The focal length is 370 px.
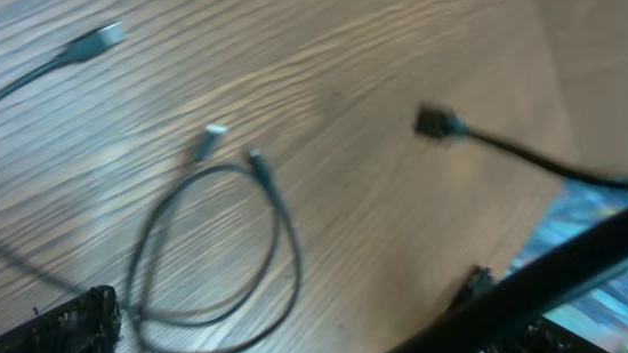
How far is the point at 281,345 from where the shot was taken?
339 mm

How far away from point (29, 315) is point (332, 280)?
249mm

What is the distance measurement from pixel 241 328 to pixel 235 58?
0.761 feet

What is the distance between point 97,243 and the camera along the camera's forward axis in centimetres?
25.4

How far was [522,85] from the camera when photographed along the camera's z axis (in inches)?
24.39

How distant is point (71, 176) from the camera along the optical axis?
0.246 m

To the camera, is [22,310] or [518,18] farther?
[518,18]

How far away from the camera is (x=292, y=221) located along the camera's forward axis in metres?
0.350

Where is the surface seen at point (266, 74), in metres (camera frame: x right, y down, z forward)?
(-0.043, -0.092, 0.337)

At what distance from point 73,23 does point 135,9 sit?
4.4 centimetres

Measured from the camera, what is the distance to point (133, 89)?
0.270m

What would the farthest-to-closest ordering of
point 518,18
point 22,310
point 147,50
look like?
point 518,18
point 147,50
point 22,310

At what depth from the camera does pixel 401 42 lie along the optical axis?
0.446m

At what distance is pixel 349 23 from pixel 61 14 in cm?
26.5

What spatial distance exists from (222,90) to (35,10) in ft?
0.437

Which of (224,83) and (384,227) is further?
(384,227)

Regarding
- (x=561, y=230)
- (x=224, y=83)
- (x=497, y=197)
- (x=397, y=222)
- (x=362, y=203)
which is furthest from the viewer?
(x=561, y=230)

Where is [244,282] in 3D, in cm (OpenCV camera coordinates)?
(-6.0, 9.2, 31.9)

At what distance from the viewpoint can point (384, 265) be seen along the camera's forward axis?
16.56 inches

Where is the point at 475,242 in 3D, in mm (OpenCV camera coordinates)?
(229, 94, 528)

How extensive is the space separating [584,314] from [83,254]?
110.9cm

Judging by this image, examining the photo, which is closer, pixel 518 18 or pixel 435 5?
pixel 435 5

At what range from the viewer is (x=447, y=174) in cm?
49.2
